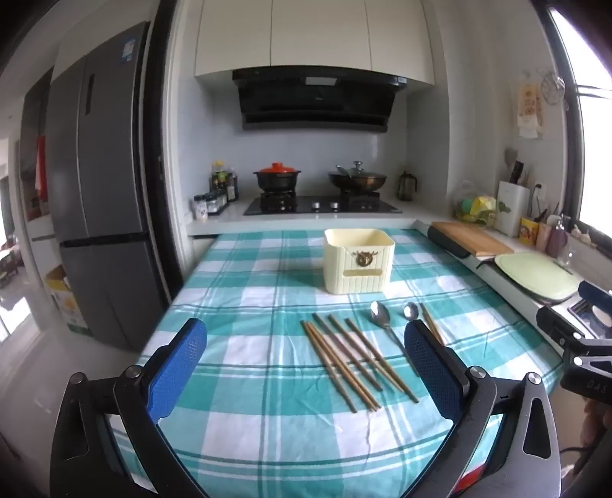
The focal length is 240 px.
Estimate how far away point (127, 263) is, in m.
0.921
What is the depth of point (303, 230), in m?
0.967
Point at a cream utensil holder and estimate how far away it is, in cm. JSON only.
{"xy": [358, 258], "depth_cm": 52.7}
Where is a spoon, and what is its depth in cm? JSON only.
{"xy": [381, 317], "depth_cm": 46.0}
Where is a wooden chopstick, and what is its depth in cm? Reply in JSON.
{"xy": [362, 336], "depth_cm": 42.2}
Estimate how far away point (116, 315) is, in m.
1.044
